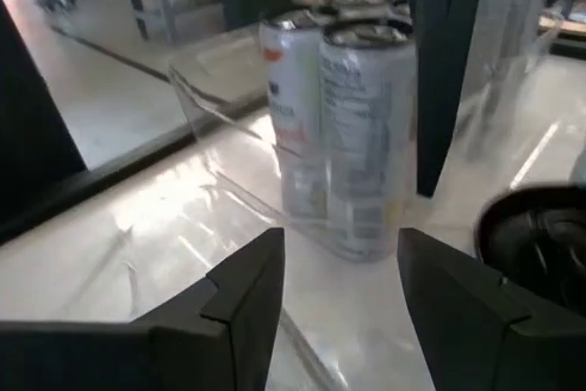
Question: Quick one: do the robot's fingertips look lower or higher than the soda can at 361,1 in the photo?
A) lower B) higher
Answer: A) lower

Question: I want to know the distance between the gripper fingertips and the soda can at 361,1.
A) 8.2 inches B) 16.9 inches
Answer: A) 8.2 inches

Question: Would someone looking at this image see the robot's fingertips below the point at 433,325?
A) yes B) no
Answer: B) no

